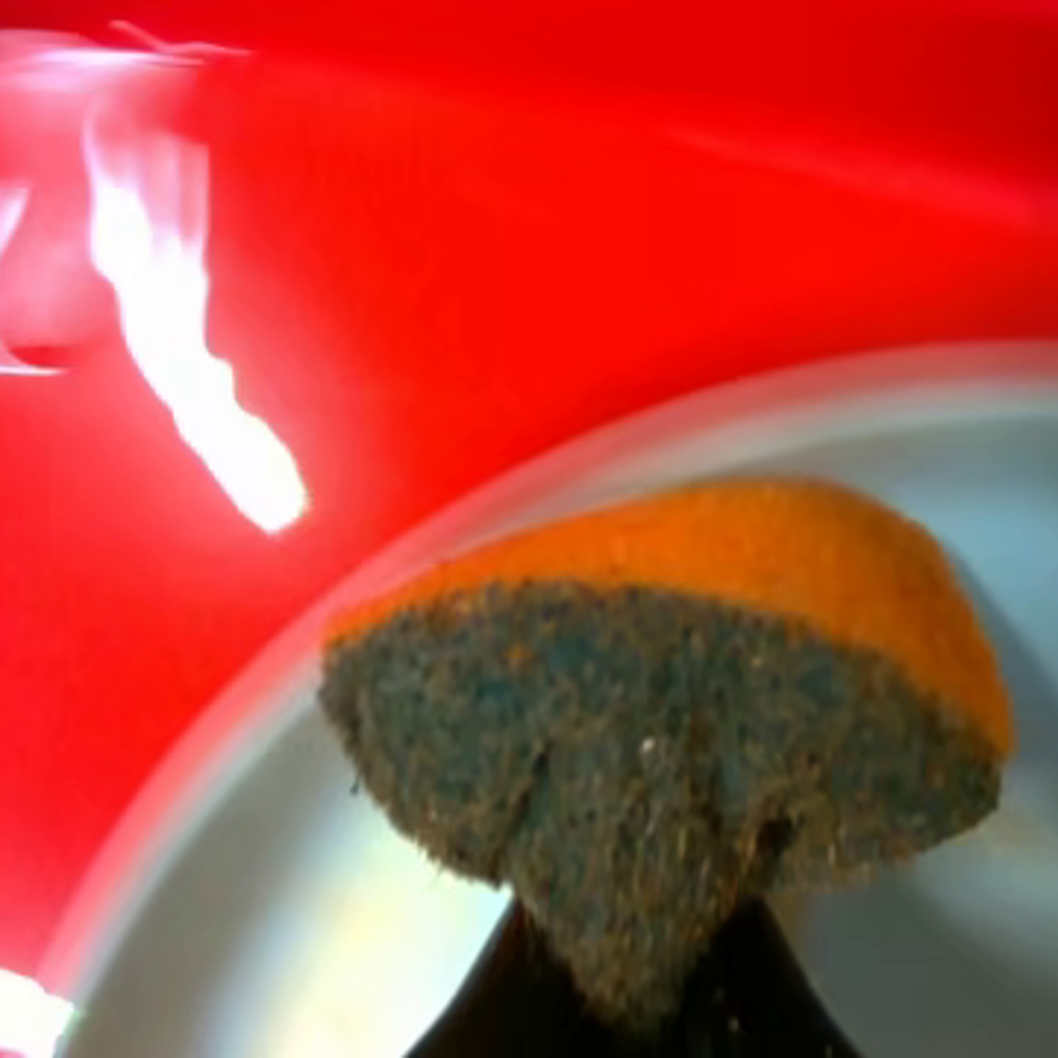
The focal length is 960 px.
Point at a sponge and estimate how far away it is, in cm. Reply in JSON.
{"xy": [665, 706], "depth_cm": 6.7}
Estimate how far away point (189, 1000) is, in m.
0.098
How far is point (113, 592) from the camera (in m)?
0.093
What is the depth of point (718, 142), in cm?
8.7
